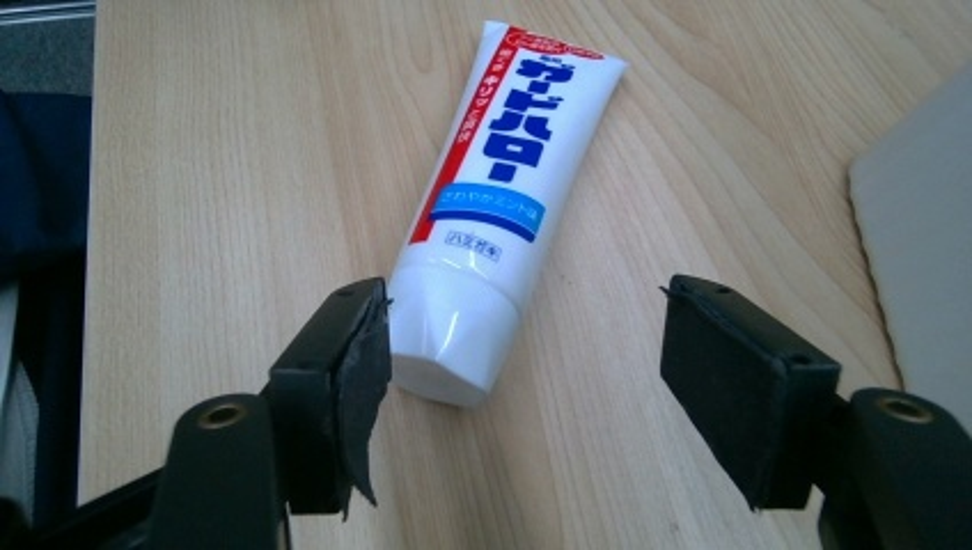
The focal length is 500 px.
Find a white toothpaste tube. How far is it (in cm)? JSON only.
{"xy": [542, 85], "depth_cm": 17.9}
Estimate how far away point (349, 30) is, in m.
0.21
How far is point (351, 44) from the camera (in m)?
0.21
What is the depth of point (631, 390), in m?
0.16
